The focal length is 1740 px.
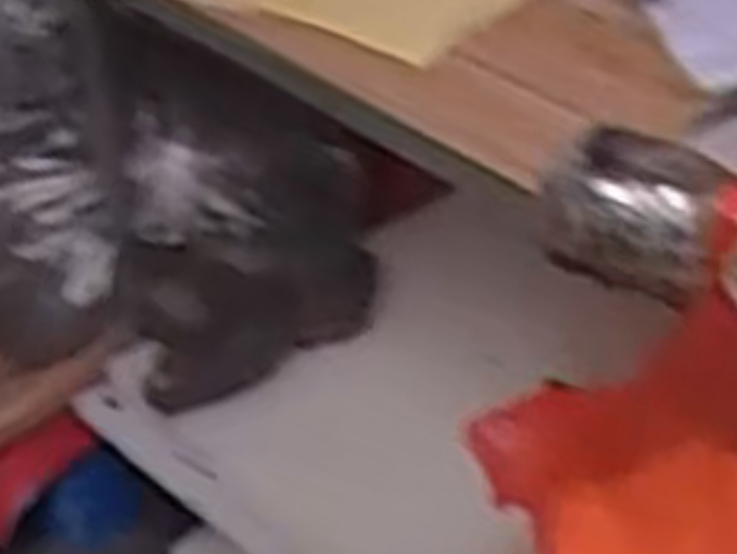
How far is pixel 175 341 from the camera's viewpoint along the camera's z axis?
158.5 cm

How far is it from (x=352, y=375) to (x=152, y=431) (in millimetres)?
208

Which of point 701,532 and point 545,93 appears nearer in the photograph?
point 701,532

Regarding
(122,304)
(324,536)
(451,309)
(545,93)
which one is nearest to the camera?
(545,93)

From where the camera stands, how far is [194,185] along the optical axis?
5.477 feet

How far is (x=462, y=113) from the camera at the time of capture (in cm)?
124.8

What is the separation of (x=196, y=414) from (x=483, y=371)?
40.9cm

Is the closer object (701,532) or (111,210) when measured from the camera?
(701,532)

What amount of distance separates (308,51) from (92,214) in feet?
1.237

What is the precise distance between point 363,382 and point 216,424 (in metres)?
0.142

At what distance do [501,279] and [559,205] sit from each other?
90.2 cm

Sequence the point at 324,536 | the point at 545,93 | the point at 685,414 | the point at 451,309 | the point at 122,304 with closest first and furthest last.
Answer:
the point at 685,414 → the point at 545,93 → the point at 324,536 → the point at 122,304 → the point at 451,309

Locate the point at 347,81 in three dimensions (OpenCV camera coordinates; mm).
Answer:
(-15, -143, 1272)

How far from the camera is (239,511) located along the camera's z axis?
153.9 cm

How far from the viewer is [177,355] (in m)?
1.582

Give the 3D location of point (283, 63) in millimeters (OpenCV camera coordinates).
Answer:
(-63, -159, 1293)

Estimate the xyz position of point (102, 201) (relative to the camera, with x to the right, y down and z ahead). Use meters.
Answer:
(-0.245, -0.070, 1.603)

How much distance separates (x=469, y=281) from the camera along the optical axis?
1.794 meters

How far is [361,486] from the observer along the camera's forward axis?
1484 mm

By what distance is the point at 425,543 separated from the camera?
1439mm

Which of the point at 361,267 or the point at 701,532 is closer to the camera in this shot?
the point at 701,532

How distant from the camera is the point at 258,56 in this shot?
4.287 ft

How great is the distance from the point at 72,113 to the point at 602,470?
2.405 ft
